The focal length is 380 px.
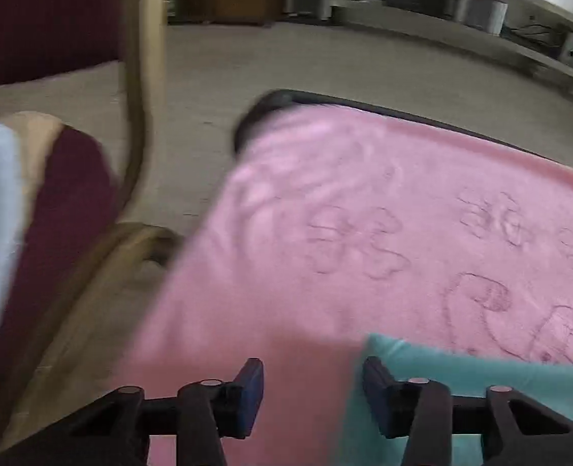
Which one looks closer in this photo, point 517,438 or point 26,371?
point 517,438

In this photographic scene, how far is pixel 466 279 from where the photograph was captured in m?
0.218

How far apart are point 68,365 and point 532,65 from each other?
240.6 centimetres

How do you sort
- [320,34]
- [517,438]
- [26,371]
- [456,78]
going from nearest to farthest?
[517,438] < [26,371] < [456,78] < [320,34]

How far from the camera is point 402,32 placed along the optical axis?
1882 mm

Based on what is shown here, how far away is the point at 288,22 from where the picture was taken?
1922mm

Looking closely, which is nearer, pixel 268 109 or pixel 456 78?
pixel 268 109

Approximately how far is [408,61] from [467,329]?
1710 millimetres

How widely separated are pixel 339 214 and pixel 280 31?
186.0 centimetres

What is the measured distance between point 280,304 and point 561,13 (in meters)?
2.193

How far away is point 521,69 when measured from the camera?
5.761 feet

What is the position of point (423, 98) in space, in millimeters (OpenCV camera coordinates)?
(504, -519, 1302)

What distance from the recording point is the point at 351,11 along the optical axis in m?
1.860

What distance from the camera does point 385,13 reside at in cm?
180.9

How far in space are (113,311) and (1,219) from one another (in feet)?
0.311

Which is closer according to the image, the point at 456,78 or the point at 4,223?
the point at 4,223

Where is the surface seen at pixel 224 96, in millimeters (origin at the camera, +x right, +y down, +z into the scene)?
(-213, -464, 1217)

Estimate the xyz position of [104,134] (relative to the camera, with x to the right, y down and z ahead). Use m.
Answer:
(-0.570, -0.317, 1.062)

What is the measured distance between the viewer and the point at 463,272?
0.728 ft

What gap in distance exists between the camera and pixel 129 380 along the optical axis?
0.166 m

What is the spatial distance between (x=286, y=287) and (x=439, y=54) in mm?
1995

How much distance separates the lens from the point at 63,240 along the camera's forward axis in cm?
18.9

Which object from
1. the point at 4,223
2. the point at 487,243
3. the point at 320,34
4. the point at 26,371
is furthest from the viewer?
the point at 320,34
